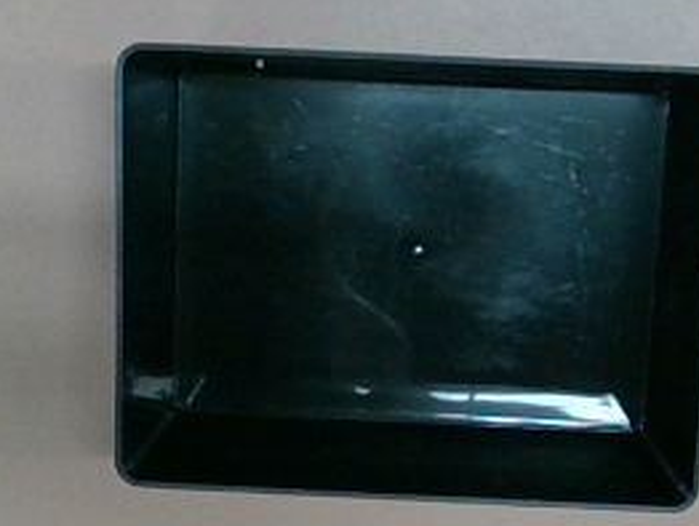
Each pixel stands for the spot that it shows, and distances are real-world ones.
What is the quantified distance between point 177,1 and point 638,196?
0.305m

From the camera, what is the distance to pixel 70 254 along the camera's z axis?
0.665 meters

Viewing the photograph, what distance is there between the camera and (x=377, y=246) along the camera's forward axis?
637mm

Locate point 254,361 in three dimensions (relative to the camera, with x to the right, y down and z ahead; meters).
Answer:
(-0.059, 0.062, 0.656)

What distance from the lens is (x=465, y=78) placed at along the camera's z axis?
23.57 inches

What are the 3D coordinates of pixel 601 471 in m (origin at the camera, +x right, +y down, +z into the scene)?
(0.145, 0.119, 0.589)

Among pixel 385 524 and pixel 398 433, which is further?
pixel 385 524

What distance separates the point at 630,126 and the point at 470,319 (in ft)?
0.500

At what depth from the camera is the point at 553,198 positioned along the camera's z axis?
0.623 metres

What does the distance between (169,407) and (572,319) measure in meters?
0.255

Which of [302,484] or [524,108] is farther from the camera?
[524,108]

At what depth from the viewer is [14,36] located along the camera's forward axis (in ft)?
2.110

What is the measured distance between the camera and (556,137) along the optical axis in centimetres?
61.6

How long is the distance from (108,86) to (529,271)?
0.284m

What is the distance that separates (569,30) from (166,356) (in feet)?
1.034

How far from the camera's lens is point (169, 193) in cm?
63.2

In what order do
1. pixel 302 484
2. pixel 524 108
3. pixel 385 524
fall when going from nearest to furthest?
pixel 302 484, pixel 524 108, pixel 385 524

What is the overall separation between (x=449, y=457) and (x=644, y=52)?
0.270m

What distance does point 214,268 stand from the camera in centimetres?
64.7

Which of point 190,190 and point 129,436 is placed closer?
point 129,436

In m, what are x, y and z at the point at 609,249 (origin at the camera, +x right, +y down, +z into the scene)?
(0.160, -0.008, 0.626)

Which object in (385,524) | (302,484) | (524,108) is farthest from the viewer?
(385,524)

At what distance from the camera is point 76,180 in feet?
2.153
